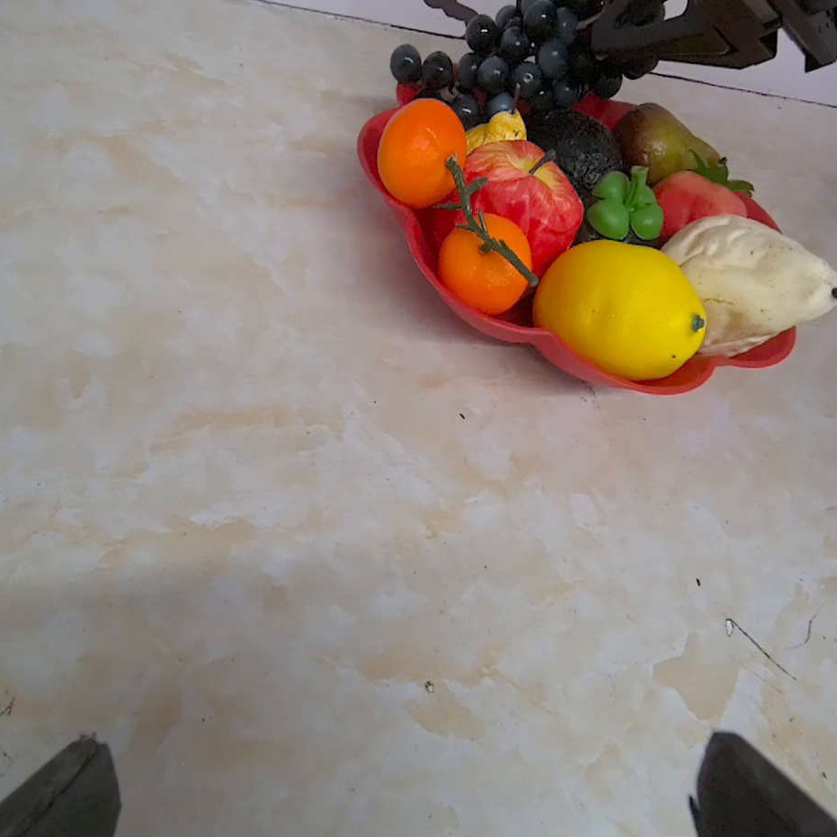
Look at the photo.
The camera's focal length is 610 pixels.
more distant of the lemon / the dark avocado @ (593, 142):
the dark avocado
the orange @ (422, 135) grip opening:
3.1 cm
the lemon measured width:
7.2 cm
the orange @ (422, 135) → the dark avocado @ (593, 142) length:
14.3 cm
